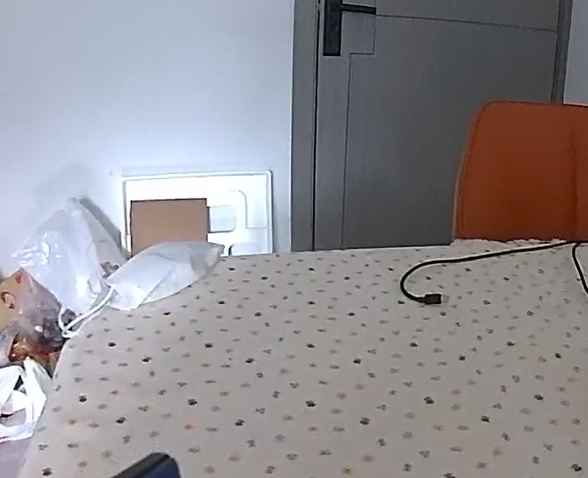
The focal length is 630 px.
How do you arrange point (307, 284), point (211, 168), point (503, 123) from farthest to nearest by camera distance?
point (211, 168)
point (503, 123)
point (307, 284)

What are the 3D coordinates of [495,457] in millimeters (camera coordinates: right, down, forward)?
(135, 147, 394)

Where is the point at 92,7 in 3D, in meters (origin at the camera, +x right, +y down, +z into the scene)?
(-0.625, -0.703, 1.759)

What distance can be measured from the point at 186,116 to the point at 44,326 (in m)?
0.771

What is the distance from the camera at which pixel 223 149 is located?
1.950m

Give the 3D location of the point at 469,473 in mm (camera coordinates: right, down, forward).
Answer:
(113, 152, 381)

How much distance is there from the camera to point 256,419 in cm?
44.5

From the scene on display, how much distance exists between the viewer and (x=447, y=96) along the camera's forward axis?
6.351ft

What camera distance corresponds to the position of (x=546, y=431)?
0.415m

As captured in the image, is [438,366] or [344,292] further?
[344,292]

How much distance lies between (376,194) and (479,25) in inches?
25.41

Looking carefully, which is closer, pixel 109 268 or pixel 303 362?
pixel 303 362

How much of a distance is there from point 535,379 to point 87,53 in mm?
1707

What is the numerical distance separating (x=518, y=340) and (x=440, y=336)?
7.2 centimetres

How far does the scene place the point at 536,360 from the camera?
0.510 m

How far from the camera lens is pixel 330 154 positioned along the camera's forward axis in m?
1.964

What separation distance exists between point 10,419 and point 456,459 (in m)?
1.364

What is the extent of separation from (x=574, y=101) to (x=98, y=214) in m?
1.574

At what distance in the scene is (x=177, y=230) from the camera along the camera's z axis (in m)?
1.941

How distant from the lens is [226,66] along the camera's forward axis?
1.864m

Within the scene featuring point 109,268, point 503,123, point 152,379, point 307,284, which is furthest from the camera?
point 109,268

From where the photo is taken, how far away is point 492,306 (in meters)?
0.613

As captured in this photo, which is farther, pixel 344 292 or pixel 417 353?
pixel 344 292
